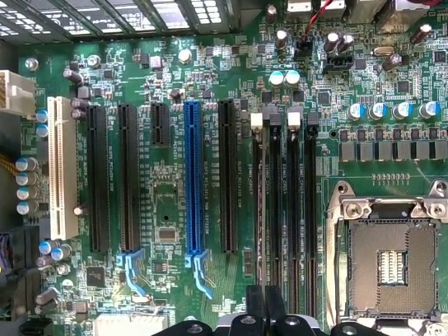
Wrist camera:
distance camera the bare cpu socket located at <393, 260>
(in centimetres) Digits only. 18.5
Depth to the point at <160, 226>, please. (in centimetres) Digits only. 20.5
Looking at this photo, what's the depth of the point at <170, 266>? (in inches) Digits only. 8.0
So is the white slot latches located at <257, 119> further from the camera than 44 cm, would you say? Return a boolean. false
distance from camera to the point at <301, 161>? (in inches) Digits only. 7.5
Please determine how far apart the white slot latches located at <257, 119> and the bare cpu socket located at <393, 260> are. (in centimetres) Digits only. 11.5
